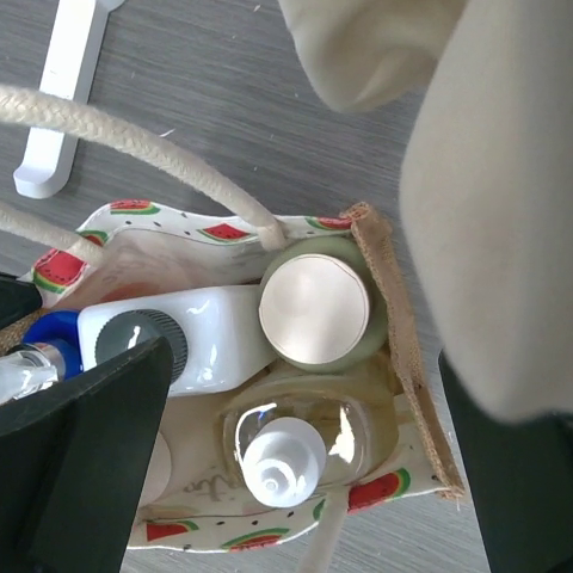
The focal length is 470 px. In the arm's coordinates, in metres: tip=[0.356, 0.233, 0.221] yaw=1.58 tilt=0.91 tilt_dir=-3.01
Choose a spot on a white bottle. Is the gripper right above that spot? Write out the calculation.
White bottle: at (210, 325)
Where the gripper would land: (324, 337)
Offset right in the picture ~ -0.049 m
Offset up in the picture ~ 0.004 m
Picture right, in the arm's axes = (cos(yaw), sin(yaw)) = (cos(1.58), sin(1.58)) = (-0.009, 1.000)
Picture up, in the arm's axes = (-sin(yaw), cos(yaw)) = (-1.000, -0.009)
Move = offset right * picture right + offset up * picture up = -0.049 * (-0.009, 1.000) + 0.004 * (-1.000, -0.009) = (-0.004, -0.049) m
Target = tip + move = (0.356, 0.233) + (-0.004, -0.049) = (0.352, 0.184) m
Distance to move = sqrt((-0.004)**2 + (-0.049)**2) = 0.049 m
Lined up (within 0.02 m)? 0.049 >= 0.02, so no
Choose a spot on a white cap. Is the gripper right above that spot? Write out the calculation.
White cap: at (284, 460)
Where the gripper would land: (324, 337)
Offset right in the picture ~ -0.011 m
Offset up in the picture ~ -0.045 m
Picture right, in the arm's axes = (cos(yaw), sin(yaw)) = (cos(1.58), sin(1.58)) = (-0.009, 1.000)
Picture up, in the arm's axes = (-sin(yaw), cos(yaw)) = (-1.000, -0.009)
Move = offset right * picture right + offset up * picture up = -0.011 * (-0.009, 1.000) + (-0.045) * (-1.000, -0.009) = (0.045, -0.011) m
Target = tip + move = (0.356, 0.233) + (0.045, -0.011) = (0.401, 0.222) m
Distance to move = sqrt(0.045**2 + (-0.011)**2) = 0.046 m
Lined up (within 0.02 m)? 0.046 >= 0.02, so no
